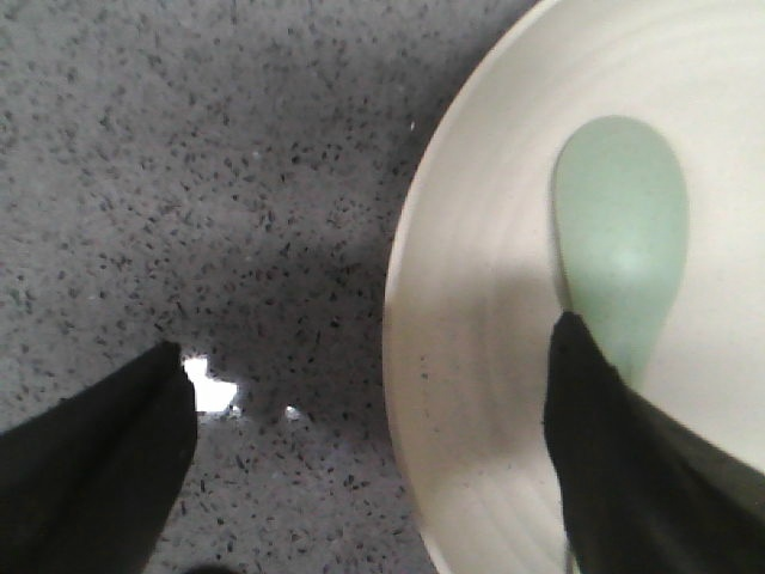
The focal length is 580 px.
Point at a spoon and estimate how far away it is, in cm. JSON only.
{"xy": [622, 229], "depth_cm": 16.6}
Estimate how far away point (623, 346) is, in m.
0.168
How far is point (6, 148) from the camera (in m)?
0.170
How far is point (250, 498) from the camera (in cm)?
16.9
